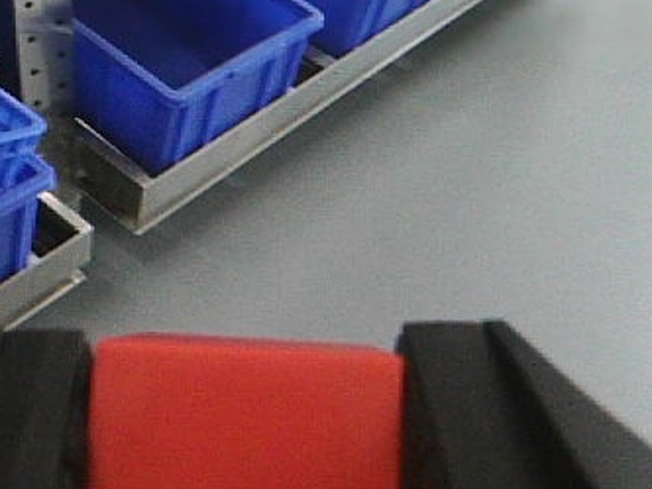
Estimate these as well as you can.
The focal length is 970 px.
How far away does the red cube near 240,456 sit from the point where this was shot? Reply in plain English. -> The range from the camera to the red cube near 240,456 is 0.10 m.
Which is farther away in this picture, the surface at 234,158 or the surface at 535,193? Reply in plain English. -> Between the surface at 234,158 and the surface at 535,193, the object deeper in the scene is the surface at 535,193.
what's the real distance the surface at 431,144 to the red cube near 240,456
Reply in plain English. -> The segment joining the surface at 431,144 and the red cube near 240,456 has a length of 1.81 m.
